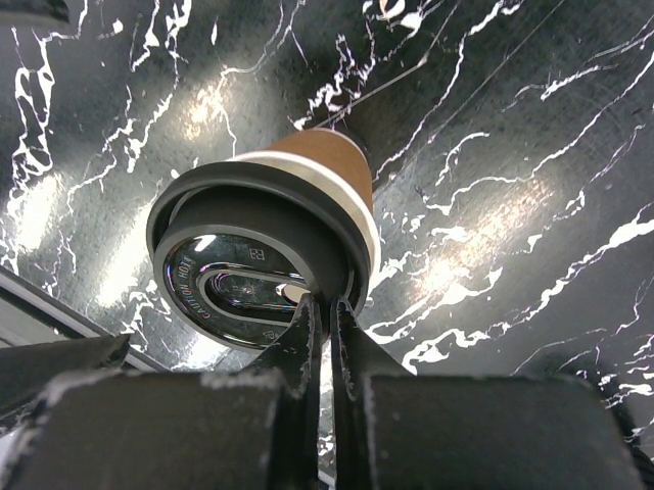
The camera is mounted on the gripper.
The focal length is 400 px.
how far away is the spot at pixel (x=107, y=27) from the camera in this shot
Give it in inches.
I'd estimate 9.1 in.
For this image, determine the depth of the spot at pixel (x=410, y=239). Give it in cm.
The spot at pixel (x=410, y=239) sits about 26.5 cm away.
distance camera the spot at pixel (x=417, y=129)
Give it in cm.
I'd estimate 22.8 cm.
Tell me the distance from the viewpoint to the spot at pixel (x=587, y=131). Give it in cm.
Its depth is about 21.1 cm.
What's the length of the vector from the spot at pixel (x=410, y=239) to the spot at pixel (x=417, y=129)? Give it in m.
approx 0.072 m
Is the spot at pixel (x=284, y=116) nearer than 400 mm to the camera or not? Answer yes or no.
yes
